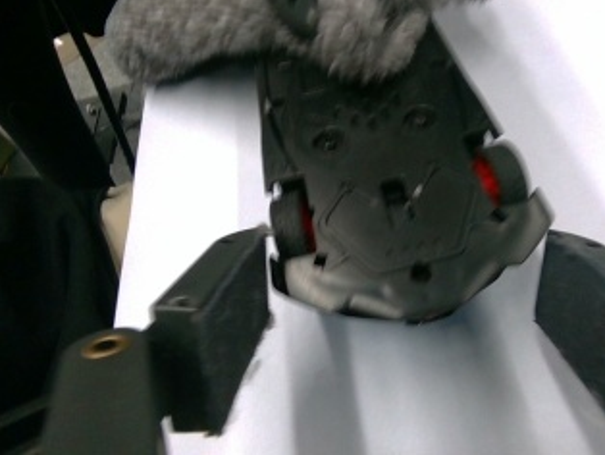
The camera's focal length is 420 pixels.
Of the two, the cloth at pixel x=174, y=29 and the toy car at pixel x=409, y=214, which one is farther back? The cloth is farther.
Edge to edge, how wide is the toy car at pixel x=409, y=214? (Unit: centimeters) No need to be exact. About 6 cm, judging by the image.
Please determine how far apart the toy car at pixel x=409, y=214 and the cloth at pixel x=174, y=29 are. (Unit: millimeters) I'd say 134 mm.
